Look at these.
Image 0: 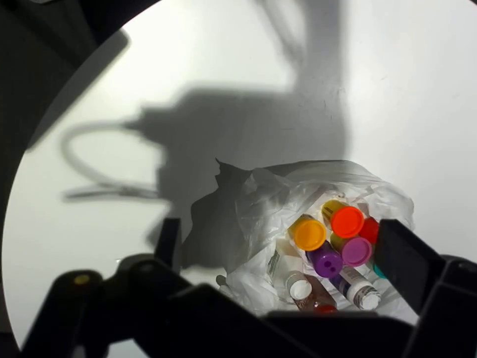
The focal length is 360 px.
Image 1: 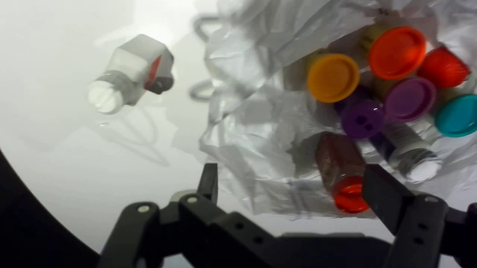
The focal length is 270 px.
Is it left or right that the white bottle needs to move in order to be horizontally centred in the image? right
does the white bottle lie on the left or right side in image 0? right
